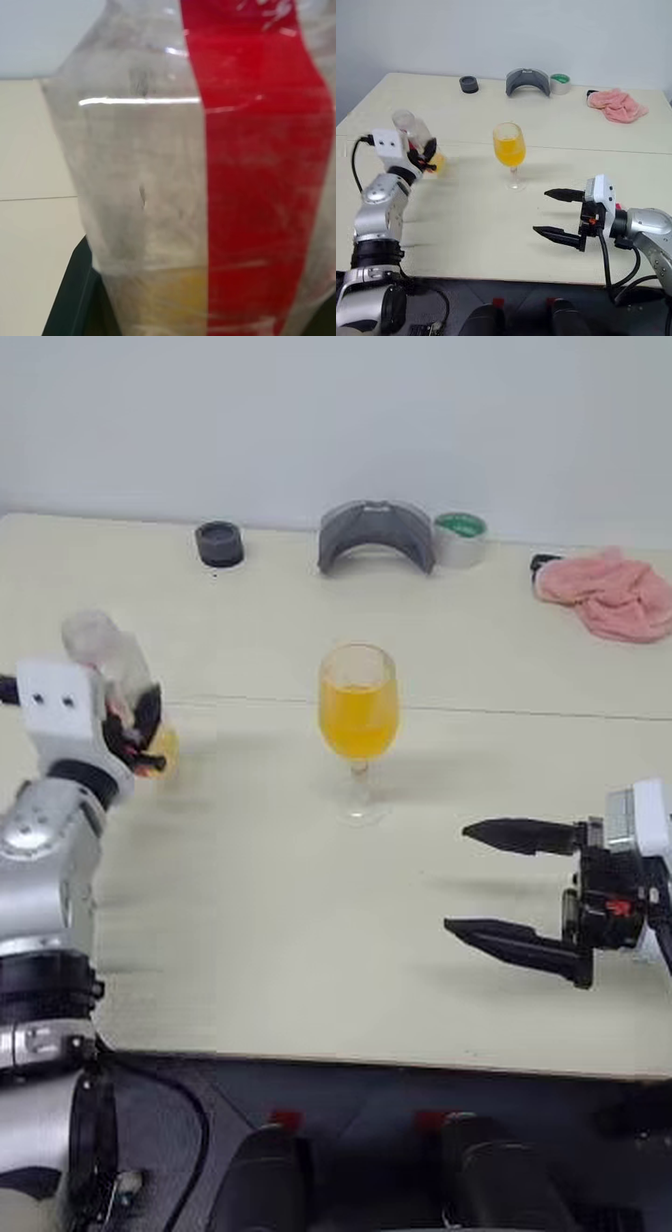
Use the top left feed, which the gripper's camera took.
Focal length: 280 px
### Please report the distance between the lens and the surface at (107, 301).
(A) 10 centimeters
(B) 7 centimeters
B

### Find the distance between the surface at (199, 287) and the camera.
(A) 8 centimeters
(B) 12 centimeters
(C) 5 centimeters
A

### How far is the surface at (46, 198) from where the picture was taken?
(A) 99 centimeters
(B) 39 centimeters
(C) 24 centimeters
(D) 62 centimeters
C

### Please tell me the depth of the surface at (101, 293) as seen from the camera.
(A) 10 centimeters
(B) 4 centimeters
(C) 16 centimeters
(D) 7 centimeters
D

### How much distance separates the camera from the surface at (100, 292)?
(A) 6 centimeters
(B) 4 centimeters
A

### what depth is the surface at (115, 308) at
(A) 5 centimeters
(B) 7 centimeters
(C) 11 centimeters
B

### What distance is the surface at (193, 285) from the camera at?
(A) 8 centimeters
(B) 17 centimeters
A

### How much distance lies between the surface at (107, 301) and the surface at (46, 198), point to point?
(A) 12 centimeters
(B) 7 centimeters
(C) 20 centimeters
C

